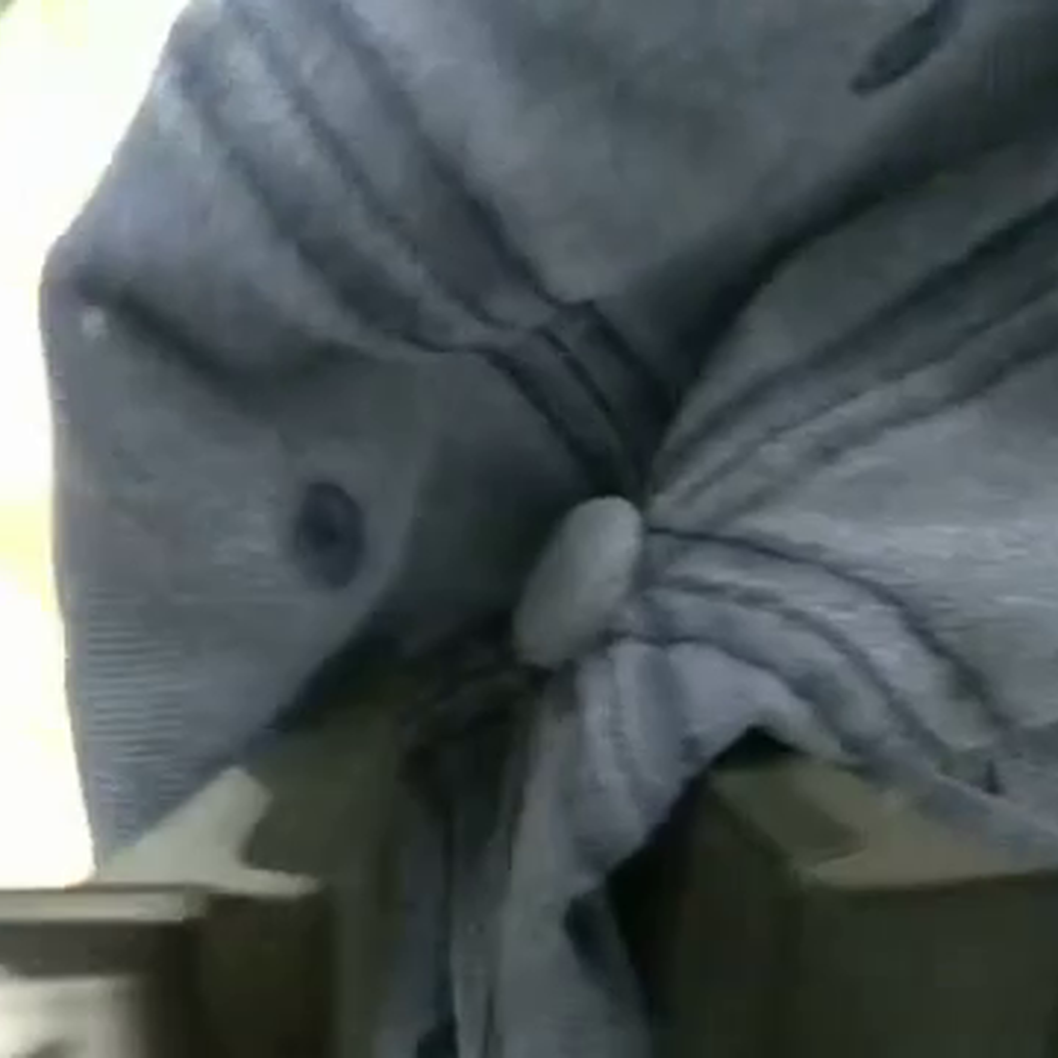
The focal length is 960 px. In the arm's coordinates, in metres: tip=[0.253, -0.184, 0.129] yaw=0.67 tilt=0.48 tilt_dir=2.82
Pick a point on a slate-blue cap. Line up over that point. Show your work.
Slate-blue cap: at (803, 351)
Spot straight below the gripper: (503, 689)
Error right in the image ≈ 0.032 m
Error up in the image ≈ 0.035 m
Image right, in the arm's axes = (cos(yaw), sin(yaw)) = (cos(0.67), sin(0.67)) = (0.784, 0.621)
Image up, in the arm's axes = (-sin(yaw), cos(yaw)) = (-0.621, 0.784)
Move = error right · image right + error up · image up = 0.032 · (0.784, 0.621) + 0.035 · (-0.621, 0.784) = (0.003, 0.047) m
Target = tip + move = (0.253, -0.184) + (0.003, 0.047) = (0.256, -0.137) m
Length of the move = √(0.003² + 0.047²) = 0.047 m
Already lined up (within 0.02 m)? 0.047 ≥ 0.02, so no
